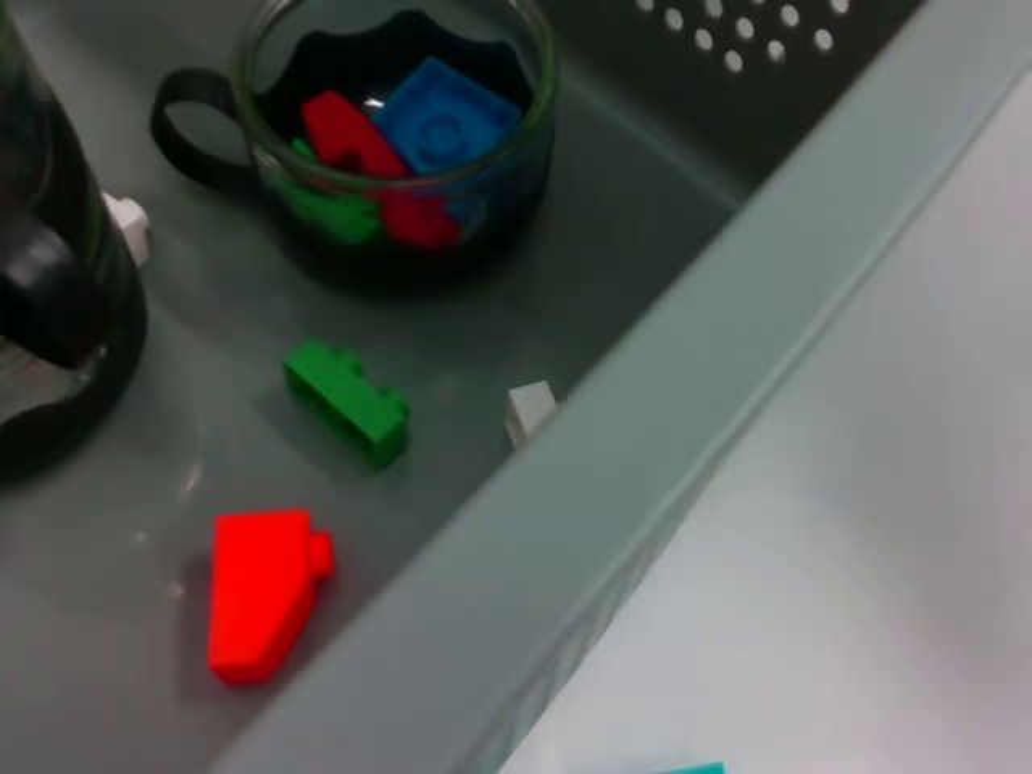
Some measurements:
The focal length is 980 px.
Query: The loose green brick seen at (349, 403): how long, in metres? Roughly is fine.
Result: Along its longest axis, the loose green brick seen at (349, 403) measures 0.03 m.
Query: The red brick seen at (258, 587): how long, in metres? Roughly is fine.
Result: Along its longest axis, the red brick seen at (258, 587) measures 0.03 m.
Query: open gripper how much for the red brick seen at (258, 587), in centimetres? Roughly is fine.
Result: Width-wise, the red brick seen at (258, 587) comes in at 2 cm.
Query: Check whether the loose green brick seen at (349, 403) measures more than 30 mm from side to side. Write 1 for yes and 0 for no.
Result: 0
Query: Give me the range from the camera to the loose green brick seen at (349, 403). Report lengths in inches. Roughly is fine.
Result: The z-distance from the camera to the loose green brick seen at (349, 403) is 8 in.
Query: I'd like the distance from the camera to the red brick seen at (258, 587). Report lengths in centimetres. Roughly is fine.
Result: Seen from the camera, the red brick seen at (258, 587) lies at a depth of 19 cm.
